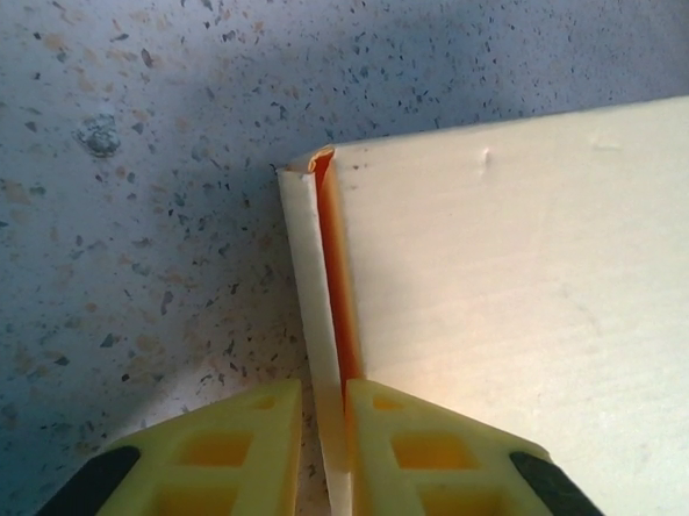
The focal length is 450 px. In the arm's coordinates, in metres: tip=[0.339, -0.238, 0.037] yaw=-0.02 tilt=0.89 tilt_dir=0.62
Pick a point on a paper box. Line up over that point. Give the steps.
Paper box: pixel (503, 285)
Going straight down, the gripper lands at: (248, 374)
Offset right in the image ≈ 0.032 m
Offset up in the image ≈ 0.024 m
Image right, in the arm's axes = (cos(yaw), sin(yaw)) = (cos(-0.02), sin(-0.02)) = (1.000, -0.020)
Image up, in the arm's axes = (-sin(yaw), cos(yaw)) = (0.020, 1.000)
Move = offset right * image right + offset up * image up = 0.032 * (1.000, -0.020) + 0.024 * (0.020, 1.000) = (0.032, 0.023) m
Goal = tip + move = (0.339, -0.238) + (0.032, 0.023) = (0.371, -0.215) m
Length of the move = sqrt(0.032^2 + 0.023^2) = 0.039 m
Lined up already (within 0.02 m)? 0.039 >= 0.02, so no
